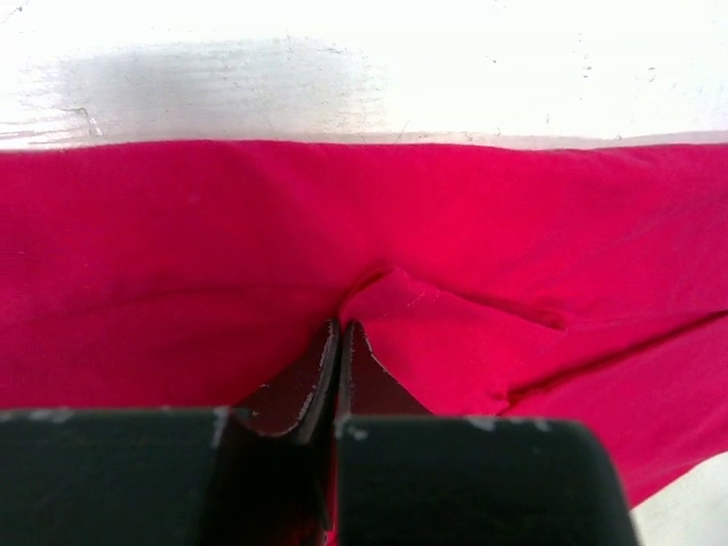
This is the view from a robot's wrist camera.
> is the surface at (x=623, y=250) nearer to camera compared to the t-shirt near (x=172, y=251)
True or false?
false
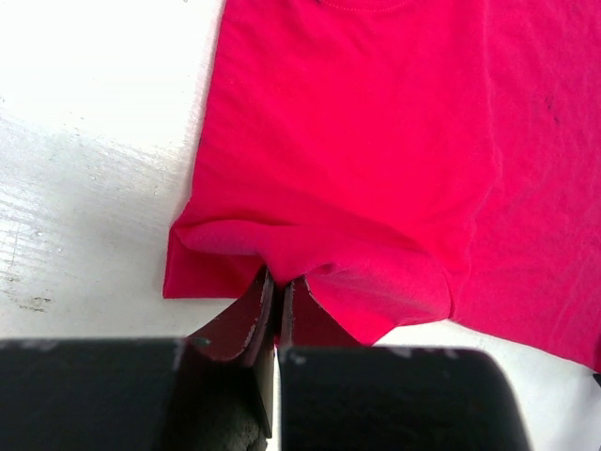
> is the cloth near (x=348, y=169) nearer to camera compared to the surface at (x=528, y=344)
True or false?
true
